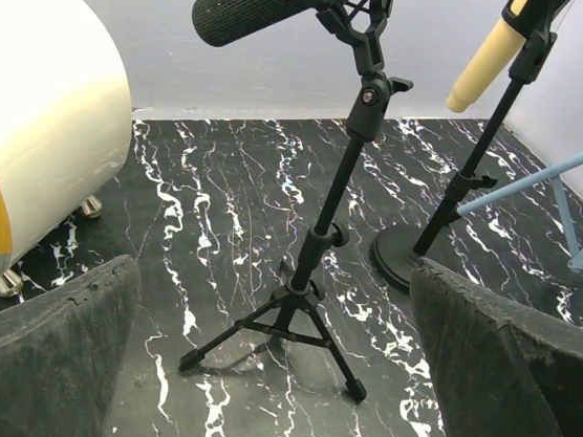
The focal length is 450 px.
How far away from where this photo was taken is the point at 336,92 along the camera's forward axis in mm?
801

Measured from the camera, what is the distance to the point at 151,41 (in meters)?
0.628

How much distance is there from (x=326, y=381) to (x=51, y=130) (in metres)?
0.332

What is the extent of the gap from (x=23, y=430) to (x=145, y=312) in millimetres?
387

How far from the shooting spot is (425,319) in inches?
5.35

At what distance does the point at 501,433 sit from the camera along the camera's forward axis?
0.090m

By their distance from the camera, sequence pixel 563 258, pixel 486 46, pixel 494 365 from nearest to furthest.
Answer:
1. pixel 494 365
2. pixel 486 46
3. pixel 563 258

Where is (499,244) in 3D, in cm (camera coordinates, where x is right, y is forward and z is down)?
(30.2, 66.2, 3.8)

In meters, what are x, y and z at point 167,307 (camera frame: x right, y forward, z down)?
(-0.127, 0.462, 0.091)

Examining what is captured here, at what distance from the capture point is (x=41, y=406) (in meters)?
0.088

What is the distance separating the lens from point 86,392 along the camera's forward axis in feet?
0.357

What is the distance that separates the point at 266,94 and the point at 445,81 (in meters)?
0.364

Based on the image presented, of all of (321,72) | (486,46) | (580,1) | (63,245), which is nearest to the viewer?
(486,46)

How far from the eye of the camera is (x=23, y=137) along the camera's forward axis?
0.316 metres

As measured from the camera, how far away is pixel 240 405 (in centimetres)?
41.0

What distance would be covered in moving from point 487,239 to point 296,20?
0.433 metres

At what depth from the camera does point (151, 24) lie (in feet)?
2.008

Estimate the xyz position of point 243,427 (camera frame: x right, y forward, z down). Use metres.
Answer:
(-0.042, 0.397, 0.182)

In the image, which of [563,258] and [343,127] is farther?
[343,127]

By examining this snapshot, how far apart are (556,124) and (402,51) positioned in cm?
35.9

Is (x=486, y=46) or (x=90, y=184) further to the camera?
(x=486, y=46)

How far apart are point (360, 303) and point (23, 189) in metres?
0.361
